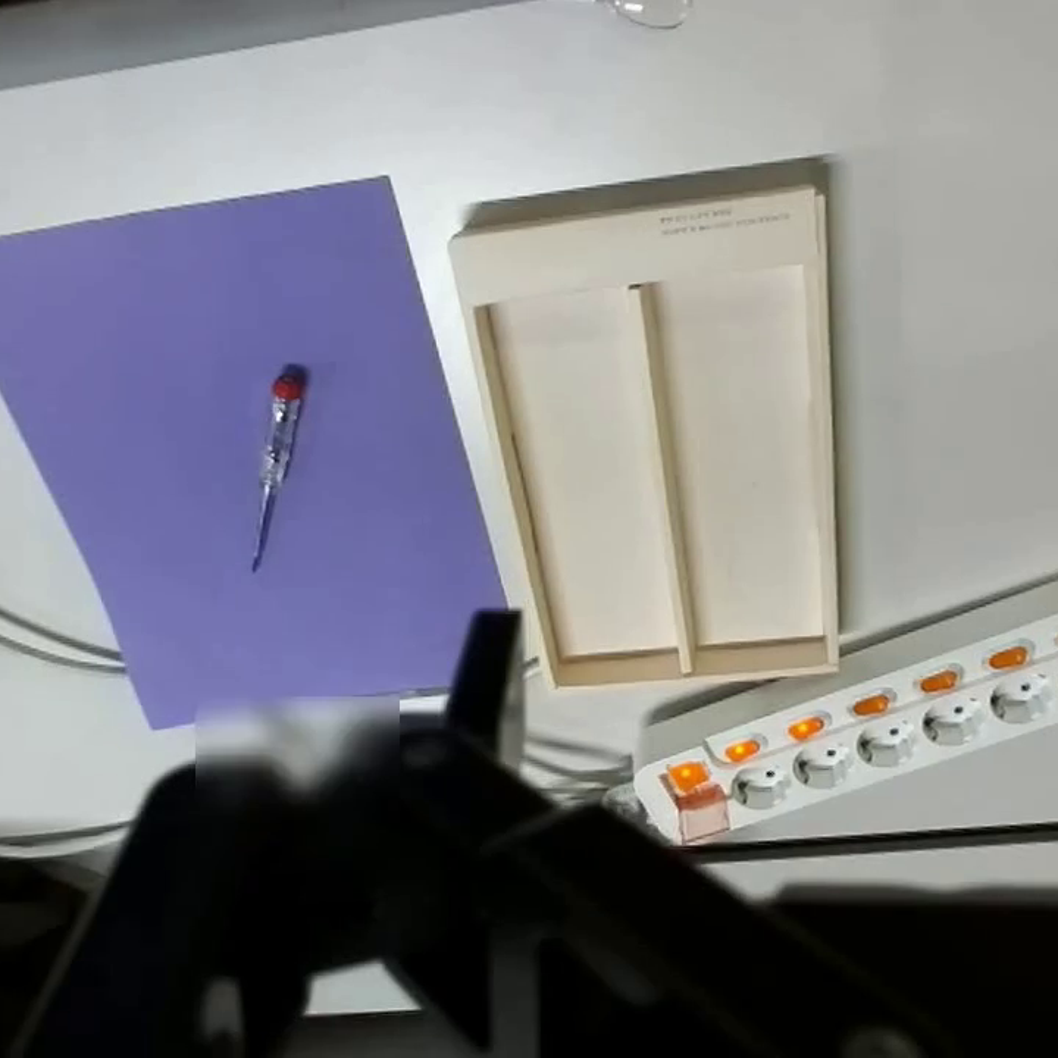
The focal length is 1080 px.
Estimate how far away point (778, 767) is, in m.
0.677
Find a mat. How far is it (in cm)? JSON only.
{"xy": [113, 324], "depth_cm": 59.8}
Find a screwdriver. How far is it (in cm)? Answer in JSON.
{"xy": [279, 438], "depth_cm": 62.5}
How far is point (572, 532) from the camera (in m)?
0.650
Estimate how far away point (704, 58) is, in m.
0.510
